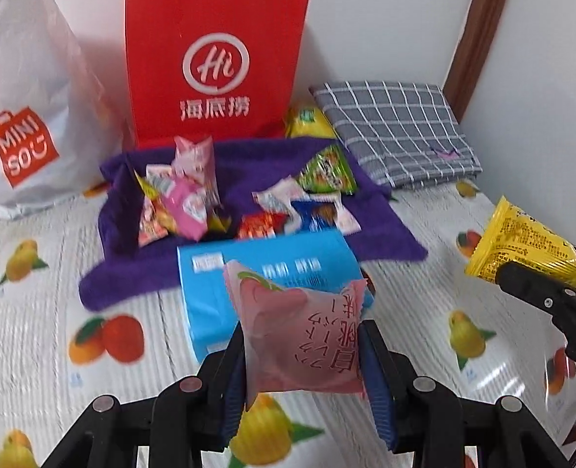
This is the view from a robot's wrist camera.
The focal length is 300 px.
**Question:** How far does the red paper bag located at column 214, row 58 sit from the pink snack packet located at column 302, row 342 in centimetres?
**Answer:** 35.1

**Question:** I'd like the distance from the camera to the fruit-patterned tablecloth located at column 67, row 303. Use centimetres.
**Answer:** 24.8

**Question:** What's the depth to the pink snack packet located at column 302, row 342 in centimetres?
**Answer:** 10.9

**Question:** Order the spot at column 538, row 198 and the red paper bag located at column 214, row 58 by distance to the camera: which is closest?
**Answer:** red paper bag located at column 214, row 58

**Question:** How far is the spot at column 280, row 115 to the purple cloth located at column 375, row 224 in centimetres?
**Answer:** 21.2

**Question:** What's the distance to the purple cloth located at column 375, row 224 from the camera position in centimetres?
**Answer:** 36.1

